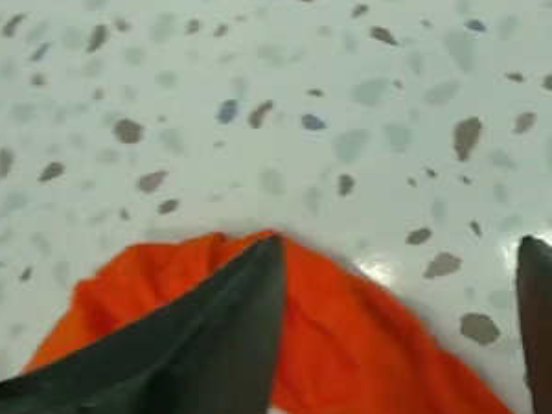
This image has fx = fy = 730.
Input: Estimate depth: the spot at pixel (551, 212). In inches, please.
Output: 14in.
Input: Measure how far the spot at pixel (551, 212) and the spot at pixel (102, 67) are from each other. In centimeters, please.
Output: 30cm.
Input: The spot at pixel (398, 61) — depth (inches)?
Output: 16in.
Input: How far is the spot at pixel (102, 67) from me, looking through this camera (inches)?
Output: 19in.
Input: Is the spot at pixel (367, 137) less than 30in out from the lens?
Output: Yes.
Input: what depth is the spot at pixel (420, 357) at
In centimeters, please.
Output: 36cm.
